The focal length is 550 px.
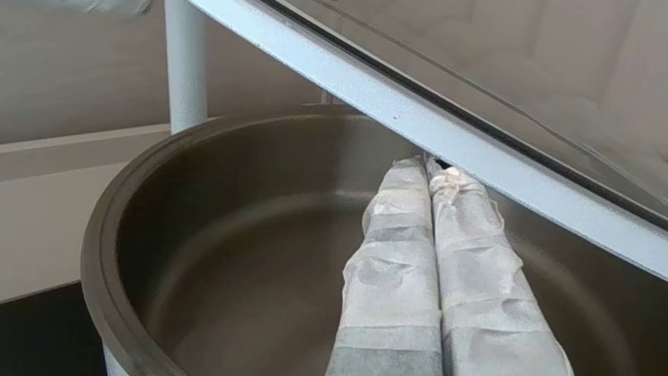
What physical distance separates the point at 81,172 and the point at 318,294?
272mm

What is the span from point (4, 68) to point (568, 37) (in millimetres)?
501

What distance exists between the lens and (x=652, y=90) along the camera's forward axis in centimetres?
39.0

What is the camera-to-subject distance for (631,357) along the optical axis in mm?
320

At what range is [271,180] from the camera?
425mm

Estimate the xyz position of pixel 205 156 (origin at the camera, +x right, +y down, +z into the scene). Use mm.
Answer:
(-85, -21, 375)

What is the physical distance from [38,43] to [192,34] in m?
0.157

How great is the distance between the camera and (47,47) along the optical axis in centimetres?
53.3

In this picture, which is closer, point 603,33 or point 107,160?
point 603,33

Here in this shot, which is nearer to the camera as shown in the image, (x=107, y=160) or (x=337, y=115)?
(x=337, y=115)

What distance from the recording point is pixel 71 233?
0.449m

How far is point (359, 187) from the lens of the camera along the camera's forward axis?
0.446 metres

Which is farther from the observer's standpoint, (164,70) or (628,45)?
(164,70)

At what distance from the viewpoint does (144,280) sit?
328 millimetres

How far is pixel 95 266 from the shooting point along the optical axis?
251 mm

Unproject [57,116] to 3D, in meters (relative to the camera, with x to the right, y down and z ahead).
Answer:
(-0.269, -0.069, 0.560)

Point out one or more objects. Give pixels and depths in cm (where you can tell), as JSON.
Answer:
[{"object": "tilted lid", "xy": [519, 171]}, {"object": "pot", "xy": [119, 315], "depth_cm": 22.5}]

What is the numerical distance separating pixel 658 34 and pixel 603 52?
1.74 inches
